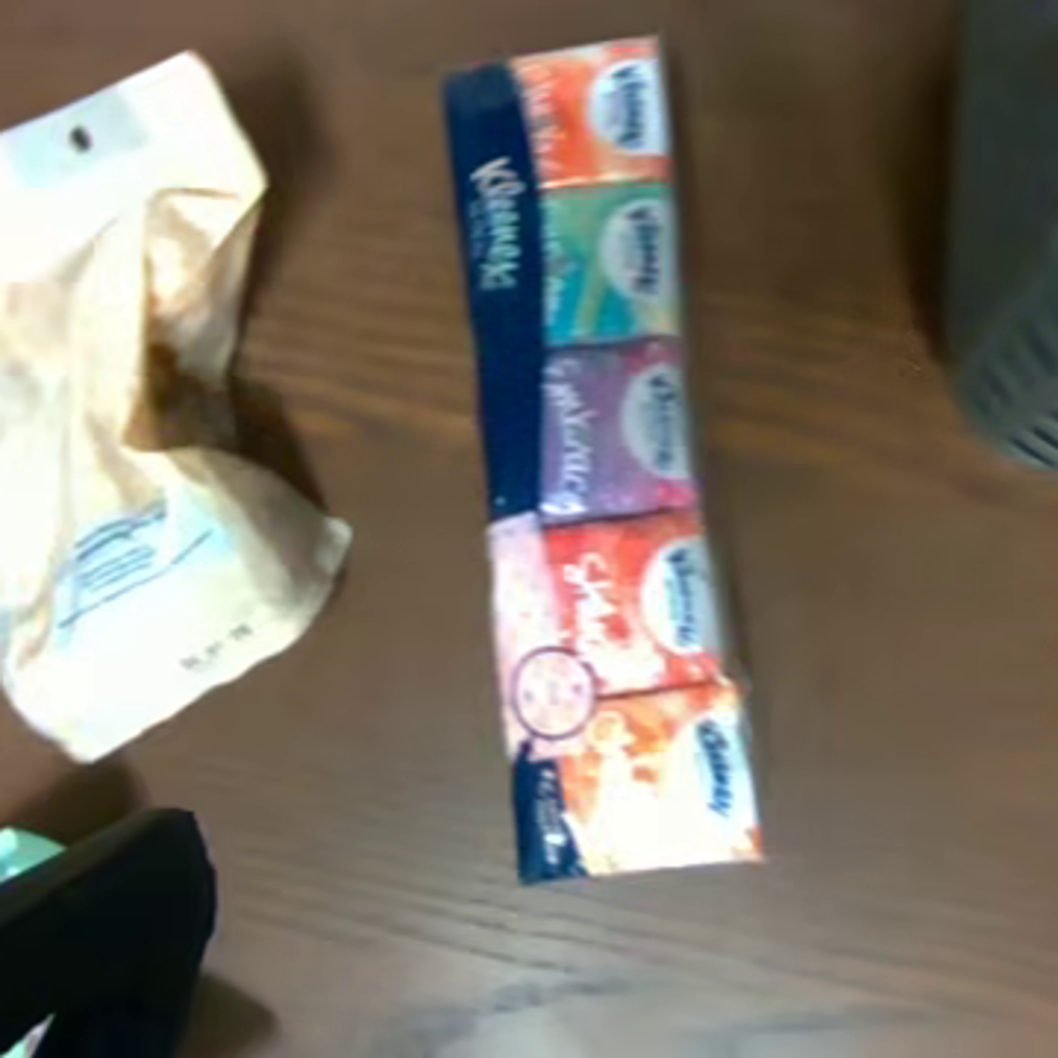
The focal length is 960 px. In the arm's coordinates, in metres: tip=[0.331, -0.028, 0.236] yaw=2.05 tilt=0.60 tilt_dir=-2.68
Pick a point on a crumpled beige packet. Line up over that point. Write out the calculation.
Crumpled beige packet: at (116, 415)
Where the gripper would land: (651, 739)
Error right in the picture ≈ -0.167 m
Error up in the picture ≈ 0.097 m
Picture right, in the arm's axes = (cos(yaw), sin(yaw)) = (cos(2.05), sin(2.05)) = (-0.461, 0.887)
Picture up, in the arm's axes = (-sin(yaw), cos(yaw)) = (-0.887, -0.461)
Move = error right × picture right + error up × picture up = -0.167 × (-0.461, 0.887) + 0.097 × (-0.887, -0.461) = (-0.009, -0.193) m
Goal = tip + move = (0.331, -0.028) + (-0.009, -0.193) = (0.322, -0.221) m
Length of the move = √((-0.009)² + (-0.193)²) = 0.193 m
Lined up to begin with (within 0.02 m)? 0.193 ≥ 0.02, so no
